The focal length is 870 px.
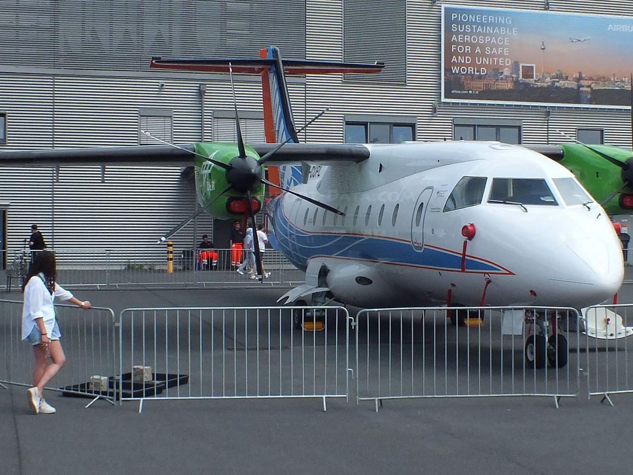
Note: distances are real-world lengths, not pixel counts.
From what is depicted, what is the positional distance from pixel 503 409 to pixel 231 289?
17.4 meters

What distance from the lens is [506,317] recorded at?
1099 centimetres

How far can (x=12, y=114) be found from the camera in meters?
33.7

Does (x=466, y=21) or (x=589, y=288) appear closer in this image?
(x=589, y=288)

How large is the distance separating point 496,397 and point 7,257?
2327 centimetres

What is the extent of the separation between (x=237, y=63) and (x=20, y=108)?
54.3 ft

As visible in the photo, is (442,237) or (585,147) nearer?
(442,237)

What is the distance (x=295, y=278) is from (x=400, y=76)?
11.9m

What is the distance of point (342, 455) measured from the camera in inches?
295

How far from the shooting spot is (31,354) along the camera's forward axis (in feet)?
39.4

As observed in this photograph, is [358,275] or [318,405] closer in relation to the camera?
[318,405]

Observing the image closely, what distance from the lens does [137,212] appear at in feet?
113

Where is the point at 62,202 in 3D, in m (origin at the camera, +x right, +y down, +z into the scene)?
(-9.83, -1.38, 33.89)

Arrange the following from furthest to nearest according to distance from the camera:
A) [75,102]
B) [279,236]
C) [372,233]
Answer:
1. [75,102]
2. [279,236]
3. [372,233]

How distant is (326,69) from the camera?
21189 mm

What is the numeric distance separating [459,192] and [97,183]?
78.0ft

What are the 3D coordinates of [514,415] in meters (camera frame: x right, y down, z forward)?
(2.04, 1.83, 9.04)

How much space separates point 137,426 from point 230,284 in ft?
59.5

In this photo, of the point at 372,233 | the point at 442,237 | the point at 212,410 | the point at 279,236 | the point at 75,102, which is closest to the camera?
the point at 212,410

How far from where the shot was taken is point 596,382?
10273mm

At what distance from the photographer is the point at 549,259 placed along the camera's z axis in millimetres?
10923

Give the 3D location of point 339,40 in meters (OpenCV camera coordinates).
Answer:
(0.94, -8.23, 36.05)

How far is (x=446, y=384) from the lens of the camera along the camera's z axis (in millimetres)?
9763
